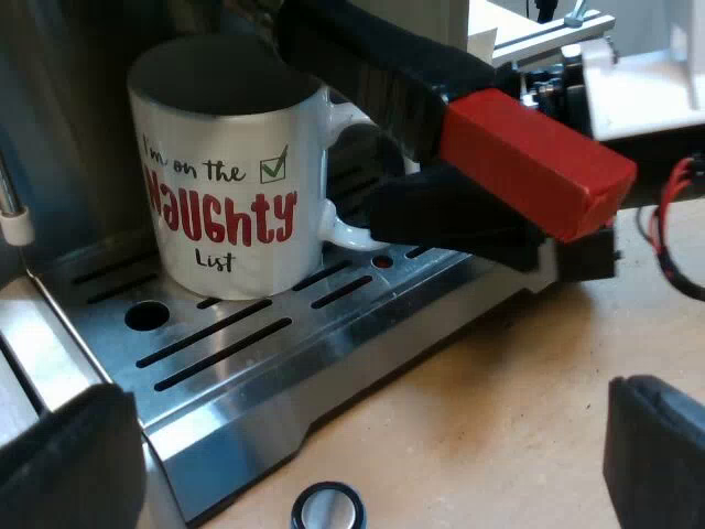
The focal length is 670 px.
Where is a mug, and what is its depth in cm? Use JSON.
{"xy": [226, 176], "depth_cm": 26.4}
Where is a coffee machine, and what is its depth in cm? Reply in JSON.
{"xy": [55, 165], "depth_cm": 29.3}
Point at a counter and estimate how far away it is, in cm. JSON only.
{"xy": [496, 407], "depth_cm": 34.5}
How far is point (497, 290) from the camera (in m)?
0.36
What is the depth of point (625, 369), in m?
0.37
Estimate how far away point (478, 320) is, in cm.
39.1
